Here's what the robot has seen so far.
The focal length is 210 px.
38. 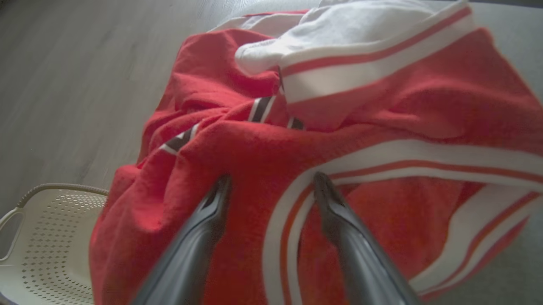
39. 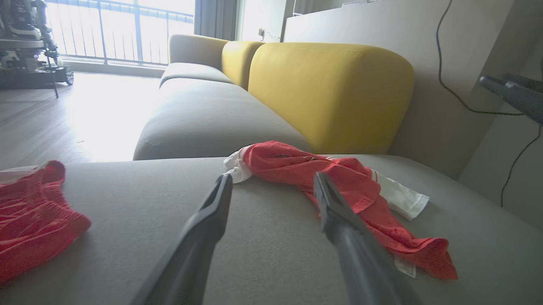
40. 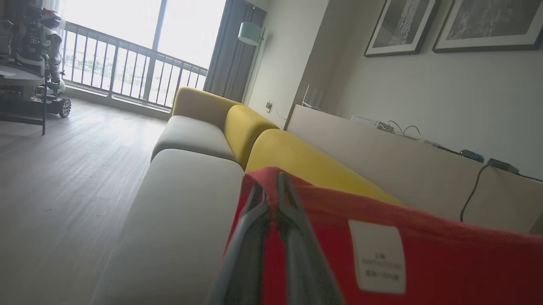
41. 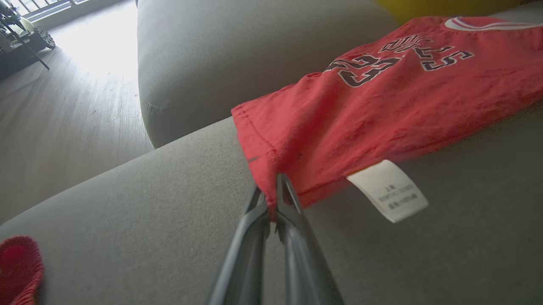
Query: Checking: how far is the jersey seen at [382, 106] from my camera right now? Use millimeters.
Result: About 169mm.
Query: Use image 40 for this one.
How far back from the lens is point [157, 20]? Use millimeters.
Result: About 2760mm.
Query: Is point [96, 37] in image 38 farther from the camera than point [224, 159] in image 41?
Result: Yes.
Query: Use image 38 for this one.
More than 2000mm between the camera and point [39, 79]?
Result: No.
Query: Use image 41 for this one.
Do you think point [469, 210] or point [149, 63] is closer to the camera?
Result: Point [469, 210].
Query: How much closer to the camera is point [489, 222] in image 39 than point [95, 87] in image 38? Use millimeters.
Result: 388mm.
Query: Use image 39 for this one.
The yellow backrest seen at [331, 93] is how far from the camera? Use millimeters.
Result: About 707mm.
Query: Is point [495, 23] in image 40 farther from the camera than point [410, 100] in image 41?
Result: Yes.
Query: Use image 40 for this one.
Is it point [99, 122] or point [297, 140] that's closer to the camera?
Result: Point [297, 140].
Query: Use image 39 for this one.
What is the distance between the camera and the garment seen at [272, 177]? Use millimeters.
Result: About 365mm.
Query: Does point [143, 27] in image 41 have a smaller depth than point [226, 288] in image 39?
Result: No.
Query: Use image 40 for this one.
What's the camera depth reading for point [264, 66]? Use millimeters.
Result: About 2577mm.
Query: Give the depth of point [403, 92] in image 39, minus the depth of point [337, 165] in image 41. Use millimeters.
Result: 572mm.
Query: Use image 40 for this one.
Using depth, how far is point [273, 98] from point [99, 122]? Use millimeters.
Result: About 1947mm.
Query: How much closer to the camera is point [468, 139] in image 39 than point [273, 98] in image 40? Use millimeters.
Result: 1415mm.
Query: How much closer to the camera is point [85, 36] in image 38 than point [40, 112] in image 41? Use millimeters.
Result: 256mm.
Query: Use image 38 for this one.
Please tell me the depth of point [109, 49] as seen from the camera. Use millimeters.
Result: About 830mm.
